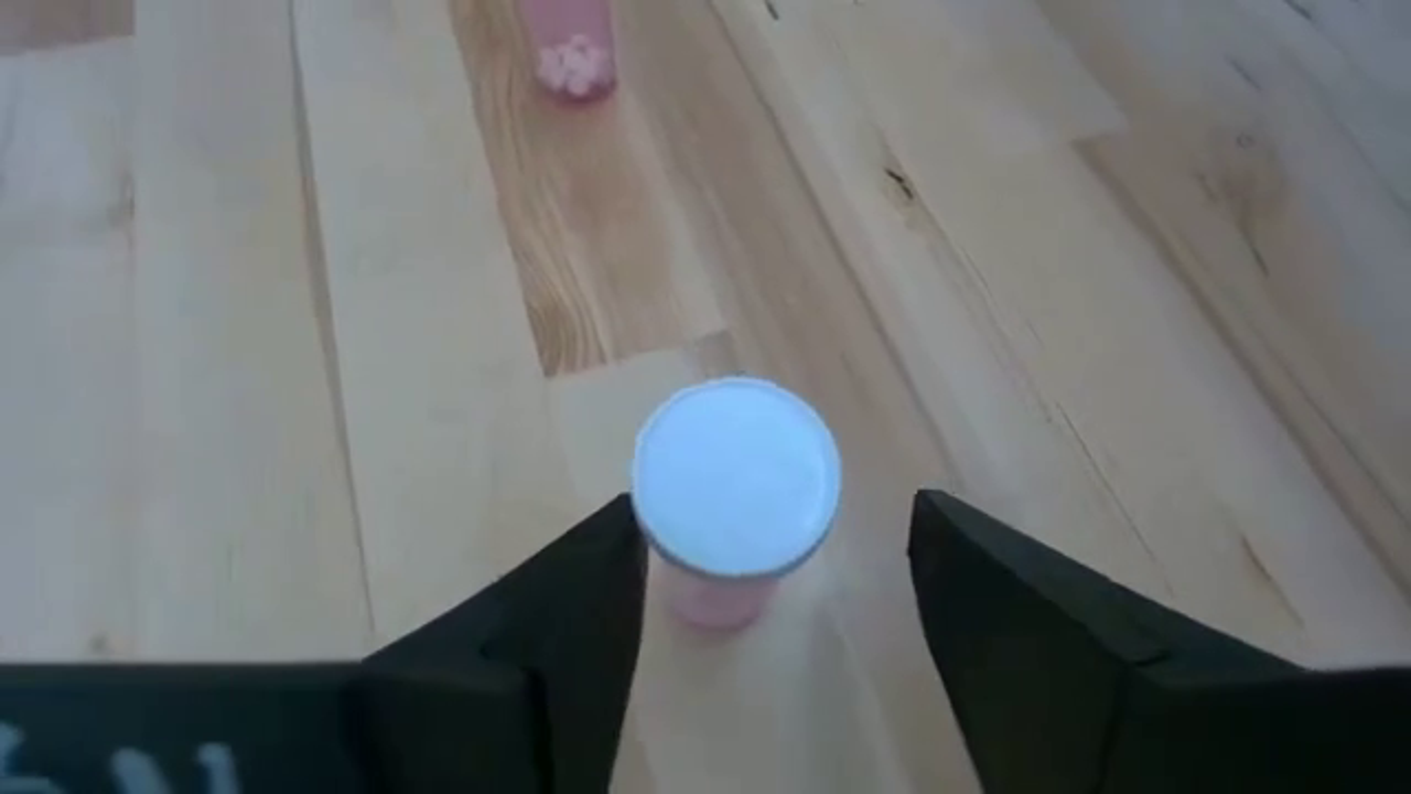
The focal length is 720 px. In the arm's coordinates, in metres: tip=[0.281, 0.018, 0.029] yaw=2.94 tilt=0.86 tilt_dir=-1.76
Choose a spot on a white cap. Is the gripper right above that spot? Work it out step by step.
White cap: at (737, 466)
Where the gripper would land: (783, 523)
Offset right in the image ~ -0.006 m
Offset up in the image ~ 0.002 m
Image right, in the arm's axes = (cos(yaw), sin(yaw)) = (cos(2.94), sin(2.94)) = (-0.980, 0.200)
Image up, in the arm's axes = (-sin(yaw), cos(yaw)) = (-0.200, -0.980)
Move = offset right * image right + offset up * image up = -0.006 * (-0.980, 0.200) + 0.002 * (-0.200, -0.980) = (0.005, -0.003) m
New position = tip + move = (0.281, 0.018) + (0.005, -0.003) = (0.286, 0.015) m
Length of the move = sqrt(0.005**2 + (-0.003)**2) = 0.006 m
Lined up (within 0.02 m)? 0.006 < 0.02, so yes
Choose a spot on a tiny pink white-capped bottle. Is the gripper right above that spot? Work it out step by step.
Tiny pink white-capped bottle: at (576, 58)
Where the gripper would land: (783, 523)
Offset right in the image ~ -0.049 m
Offset up in the image ~ 0.144 m
Image right, in the arm's axes = (cos(yaw), sin(yaw)) = (cos(2.94), sin(2.94)) = (-0.980, 0.200)
Image up, in the arm's axes = (-sin(yaw), cos(yaw)) = (-0.200, -0.980)
Move = offset right * image right + offset up * image up = -0.049 * (-0.980, 0.200) + 0.144 * (-0.200, -0.980) = (0.019, -0.151) m
New position = tip + move = (0.281, 0.018) + (0.019, -0.151) = (0.300, -0.133) m
Length of the move = sqrt(0.019**2 + (-0.151)**2) = 0.152 m
Lined up (within 0.02 m)? 0.152 >= 0.02, so no
